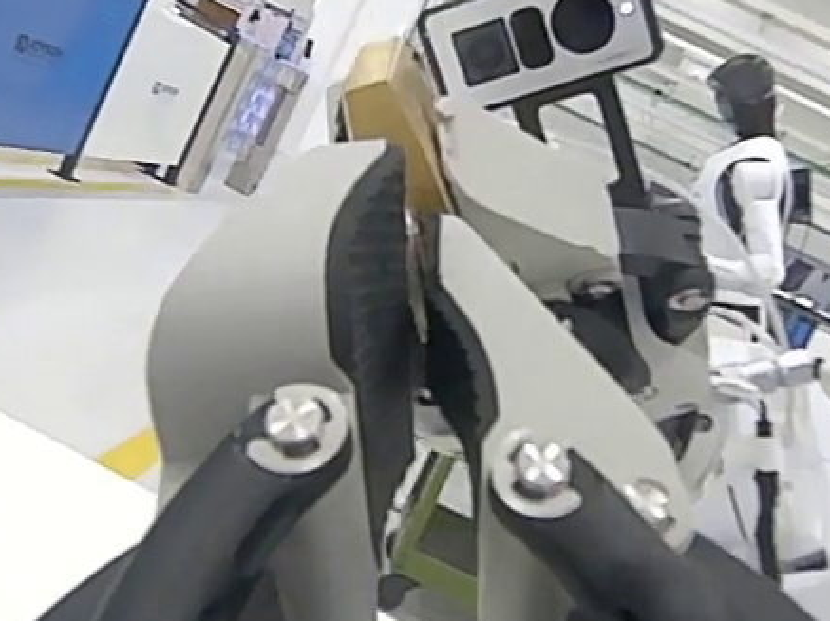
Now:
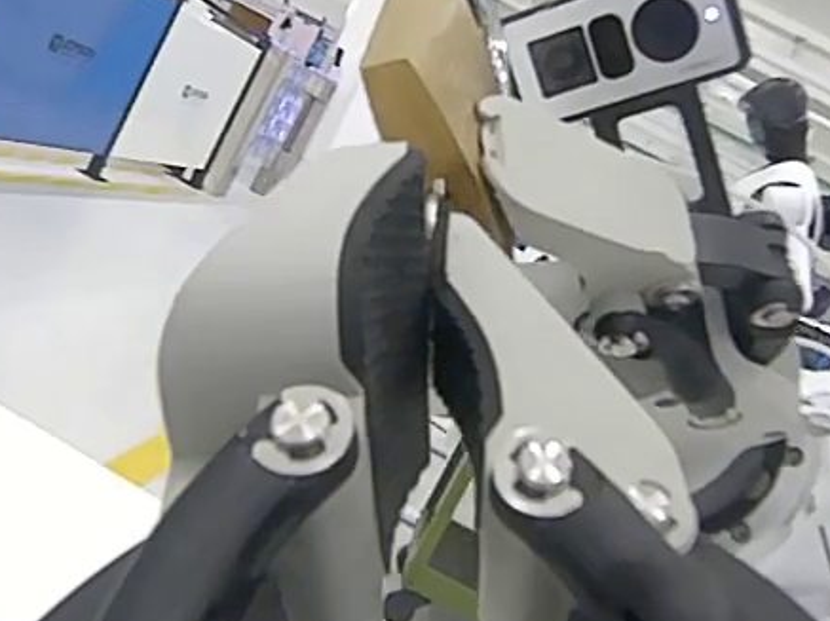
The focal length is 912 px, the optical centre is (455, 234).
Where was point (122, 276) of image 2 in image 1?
[99, 275]
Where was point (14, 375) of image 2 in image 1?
out of view
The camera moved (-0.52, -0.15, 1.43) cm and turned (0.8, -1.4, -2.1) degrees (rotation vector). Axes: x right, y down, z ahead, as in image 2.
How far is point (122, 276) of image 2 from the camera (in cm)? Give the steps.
In image 1: (99, 275)
Lens distortion: small
Corrected for the turn = (99, 275) rotated by (-0.8, 1.4, 2.1) degrees = (123, 275)
Parallax in x = 123 - 122 = 1 px, too small to triangulate
Estimated depth ≈ 339.1 cm
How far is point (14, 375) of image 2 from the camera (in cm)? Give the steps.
In image 1: out of view, so can't triangulate
Estimated depth ≈ 220.1 cm
